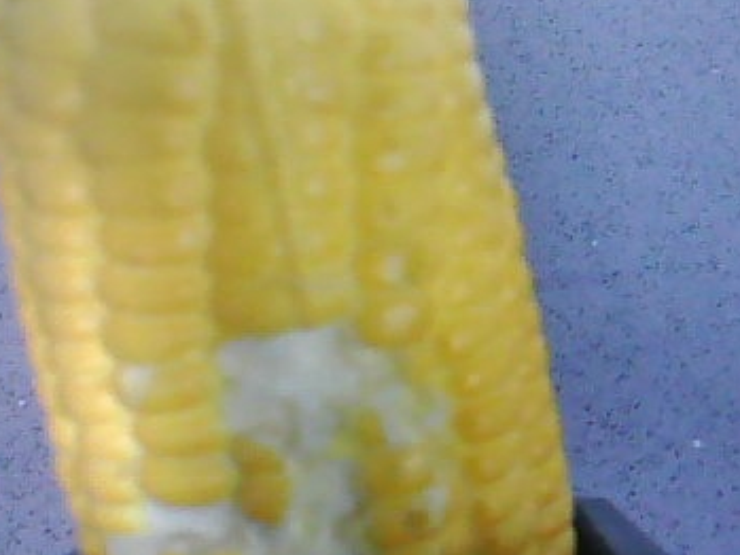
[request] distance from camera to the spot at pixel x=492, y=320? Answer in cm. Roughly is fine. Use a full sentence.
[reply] Seen from the camera, the spot at pixel x=492, y=320 lies at a depth of 9 cm.
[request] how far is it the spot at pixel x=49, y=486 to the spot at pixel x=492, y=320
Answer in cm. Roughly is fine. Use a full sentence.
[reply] The straight-line distance between the spot at pixel x=49, y=486 and the spot at pixel x=492, y=320 is 39 cm.
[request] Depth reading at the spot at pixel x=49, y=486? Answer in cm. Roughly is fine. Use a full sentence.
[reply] The estimated depth of the spot at pixel x=49, y=486 from the camera is 45 cm.
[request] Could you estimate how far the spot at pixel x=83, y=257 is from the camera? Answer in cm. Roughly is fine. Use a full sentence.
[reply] Measured from the camera, the spot at pixel x=83, y=257 is 9 cm away.
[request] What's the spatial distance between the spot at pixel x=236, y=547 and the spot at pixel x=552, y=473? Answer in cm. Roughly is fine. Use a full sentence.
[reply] A straight line from the spot at pixel x=236, y=547 to the spot at pixel x=552, y=473 would be 3 cm long.
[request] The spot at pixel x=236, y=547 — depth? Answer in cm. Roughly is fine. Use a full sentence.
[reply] Relative to the camera, the spot at pixel x=236, y=547 sits at a depth of 9 cm.
